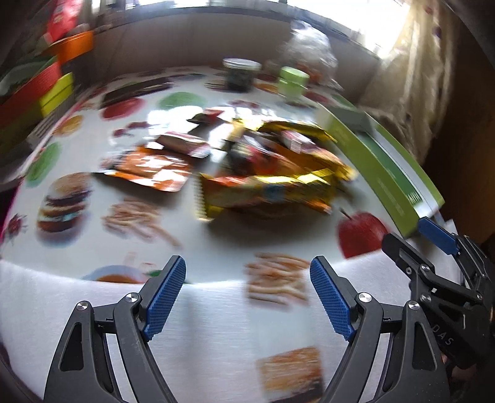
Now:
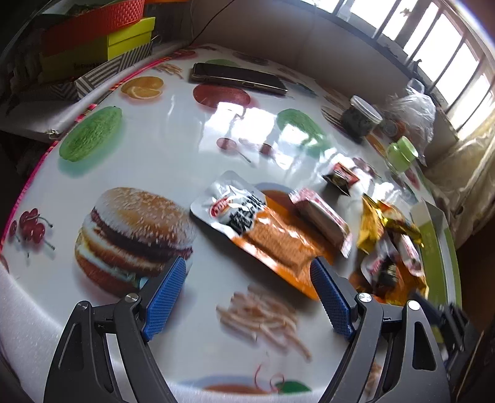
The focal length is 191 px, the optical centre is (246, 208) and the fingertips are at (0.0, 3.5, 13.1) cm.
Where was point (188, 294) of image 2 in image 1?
[87, 214]
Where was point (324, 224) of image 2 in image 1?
[175, 144]
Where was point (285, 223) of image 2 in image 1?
[148, 155]
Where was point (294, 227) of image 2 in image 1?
[155, 155]
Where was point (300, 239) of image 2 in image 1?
[157, 159]
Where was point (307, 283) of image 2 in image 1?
[158, 181]
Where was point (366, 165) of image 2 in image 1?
[245, 102]
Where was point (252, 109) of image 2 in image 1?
[140, 106]
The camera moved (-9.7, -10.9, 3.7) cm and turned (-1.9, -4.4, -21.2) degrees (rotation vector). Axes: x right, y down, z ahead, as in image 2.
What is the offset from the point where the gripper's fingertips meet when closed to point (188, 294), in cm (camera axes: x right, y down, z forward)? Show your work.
In image 1: (87, 214)
Lens distortion: too large to triangulate
Depth ≈ 11.2 cm
Right of the camera ≈ -3.8 cm
Down from the camera ≈ 5.6 cm
Offset = (right, down, depth) - fingertips = (-3.8, 5.6, 11.2) - (0.0, 3.5, 13.1) = (-3.8, 2.1, -1.9) cm
Would closing now pinch that exact spot? maybe
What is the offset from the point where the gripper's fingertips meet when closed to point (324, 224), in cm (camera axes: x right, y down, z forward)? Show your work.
In image 1: (175, 144)
Lens distortion: too large to triangulate
Depth ≈ 15.2 cm
Right of the camera ≈ 6.6 cm
Down from the camera ≈ 1.4 cm
Offset = (right, down, depth) - fingertips = (6.6, 1.4, 15.2) - (0.0, 3.5, 13.1) = (6.6, -2.1, 2.1) cm
Would closing now pinch that exact spot? no
